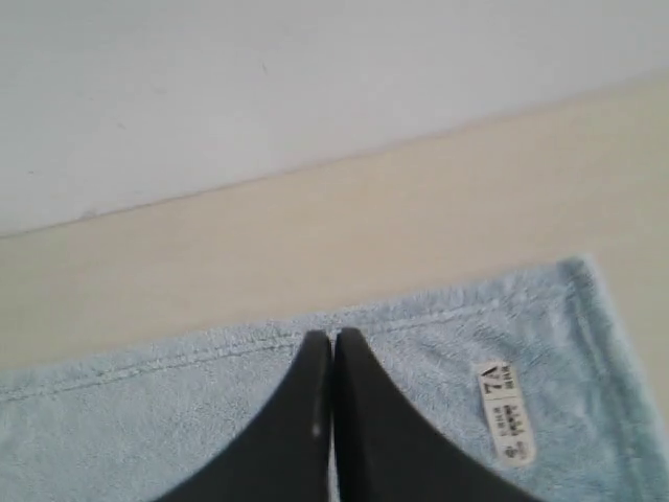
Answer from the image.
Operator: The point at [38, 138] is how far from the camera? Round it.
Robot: 0.39 meters
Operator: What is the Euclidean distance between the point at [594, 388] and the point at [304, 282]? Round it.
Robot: 0.20 meters
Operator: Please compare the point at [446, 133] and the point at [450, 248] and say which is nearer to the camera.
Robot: the point at [450, 248]
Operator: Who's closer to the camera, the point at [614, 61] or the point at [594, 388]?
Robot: the point at [594, 388]
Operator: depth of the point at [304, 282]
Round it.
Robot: 0.38 meters
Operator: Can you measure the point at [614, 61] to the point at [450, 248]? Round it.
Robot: 0.18 meters
